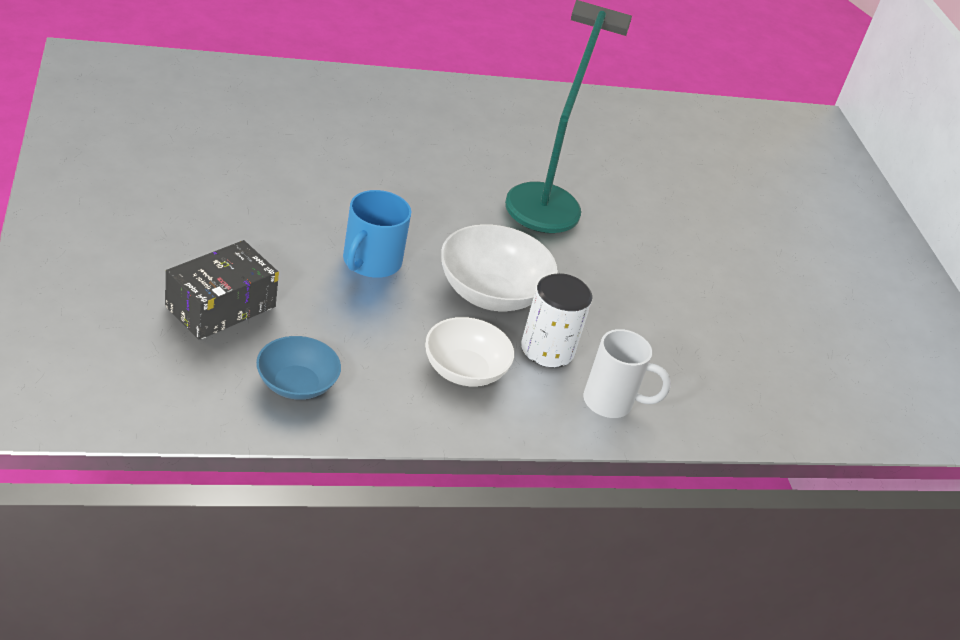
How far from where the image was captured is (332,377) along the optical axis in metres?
1.512

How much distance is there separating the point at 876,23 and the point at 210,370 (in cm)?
140.3

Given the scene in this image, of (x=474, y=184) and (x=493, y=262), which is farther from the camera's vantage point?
(x=474, y=184)

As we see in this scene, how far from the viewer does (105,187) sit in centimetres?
174.1

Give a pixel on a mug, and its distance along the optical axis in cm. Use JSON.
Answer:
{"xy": [375, 241], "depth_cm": 165.8}

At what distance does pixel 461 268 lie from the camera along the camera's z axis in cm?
173.1

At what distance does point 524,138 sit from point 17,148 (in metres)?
1.390

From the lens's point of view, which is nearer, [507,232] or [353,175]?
[507,232]

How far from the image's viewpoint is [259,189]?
1803 mm

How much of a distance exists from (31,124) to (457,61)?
72.22 inches

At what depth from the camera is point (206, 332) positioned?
1.545 metres

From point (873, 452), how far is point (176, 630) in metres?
0.996

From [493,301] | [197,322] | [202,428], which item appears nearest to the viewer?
[202,428]

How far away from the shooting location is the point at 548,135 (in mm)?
2062

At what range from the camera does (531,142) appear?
80.16 inches

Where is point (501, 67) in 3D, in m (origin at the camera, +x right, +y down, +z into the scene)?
(0.062, -0.730, 3.512)

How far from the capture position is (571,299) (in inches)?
61.68

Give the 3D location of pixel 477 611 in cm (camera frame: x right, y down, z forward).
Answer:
(-0.2, 24.9, 103.8)
